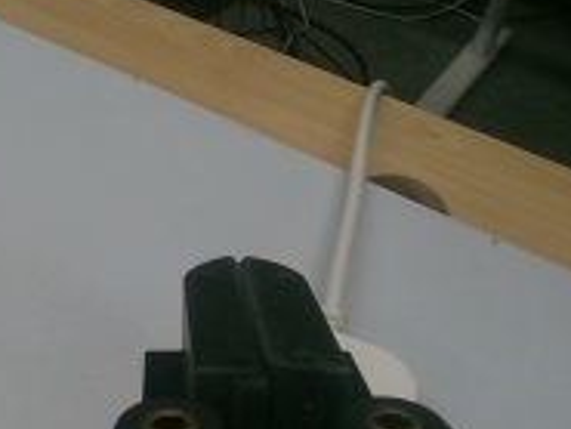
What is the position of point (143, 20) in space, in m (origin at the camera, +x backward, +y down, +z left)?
(-0.410, -0.118, 0.087)

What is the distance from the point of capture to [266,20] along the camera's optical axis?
1562 millimetres

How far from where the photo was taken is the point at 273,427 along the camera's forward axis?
0.07 m

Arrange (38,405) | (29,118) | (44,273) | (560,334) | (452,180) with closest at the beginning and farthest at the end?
(38,405) < (44,273) < (560,334) < (29,118) < (452,180)

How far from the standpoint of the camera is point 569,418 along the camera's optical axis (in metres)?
0.26

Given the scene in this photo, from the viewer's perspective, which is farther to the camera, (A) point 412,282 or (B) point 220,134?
(B) point 220,134

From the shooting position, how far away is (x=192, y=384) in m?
0.07

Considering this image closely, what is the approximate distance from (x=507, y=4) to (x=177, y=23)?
3.937 feet

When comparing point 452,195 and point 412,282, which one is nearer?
point 412,282

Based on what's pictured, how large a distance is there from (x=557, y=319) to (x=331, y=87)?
0.17 meters

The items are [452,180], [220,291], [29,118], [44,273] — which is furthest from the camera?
[452,180]

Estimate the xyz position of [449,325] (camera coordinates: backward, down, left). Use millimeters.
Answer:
(-279, 45, -63)

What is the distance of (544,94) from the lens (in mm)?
1469

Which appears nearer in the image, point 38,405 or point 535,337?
point 38,405

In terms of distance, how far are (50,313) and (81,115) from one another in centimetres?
12.1

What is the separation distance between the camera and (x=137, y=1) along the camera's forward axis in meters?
0.43

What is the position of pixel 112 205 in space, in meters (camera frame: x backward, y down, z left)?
(-0.293, -0.004, 0.077)

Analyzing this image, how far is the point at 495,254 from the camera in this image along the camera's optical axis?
0.31 metres

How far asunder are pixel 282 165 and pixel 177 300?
9.3 centimetres

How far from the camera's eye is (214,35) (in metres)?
0.41

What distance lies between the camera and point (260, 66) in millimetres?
397

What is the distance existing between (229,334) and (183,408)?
1.3 cm

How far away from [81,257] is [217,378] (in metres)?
0.21
